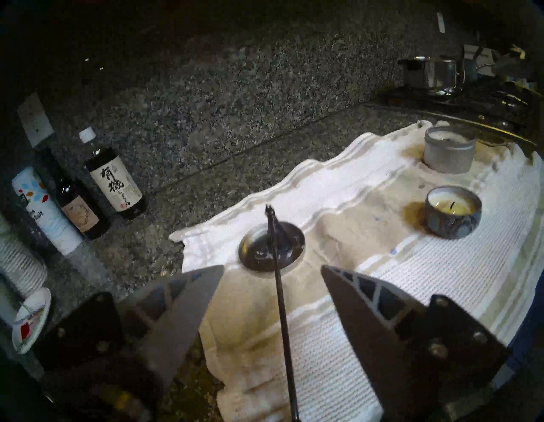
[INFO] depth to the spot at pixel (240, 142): 56.4 centimeters
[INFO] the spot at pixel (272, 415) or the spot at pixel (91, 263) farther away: the spot at pixel (91, 263)
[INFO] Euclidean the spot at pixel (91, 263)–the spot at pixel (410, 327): 47.8 centimeters
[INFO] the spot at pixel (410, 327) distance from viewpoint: 5.9 centimeters
